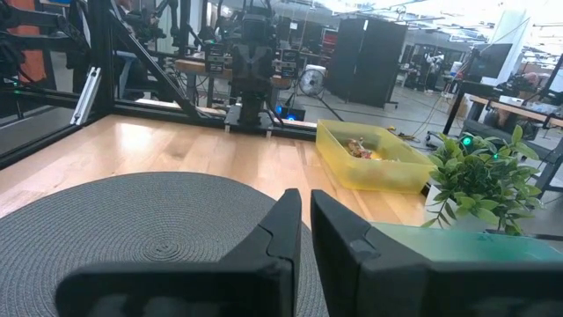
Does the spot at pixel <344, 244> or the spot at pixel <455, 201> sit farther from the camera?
the spot at pixel <455, 201>
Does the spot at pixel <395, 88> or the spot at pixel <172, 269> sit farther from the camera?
the spot at pixel <395, 88>
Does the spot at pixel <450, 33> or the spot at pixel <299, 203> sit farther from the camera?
the spot at pixel <450, 33>
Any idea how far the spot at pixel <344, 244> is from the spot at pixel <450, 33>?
about 212.0 inches
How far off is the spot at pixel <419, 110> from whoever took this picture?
about 189.5 inches
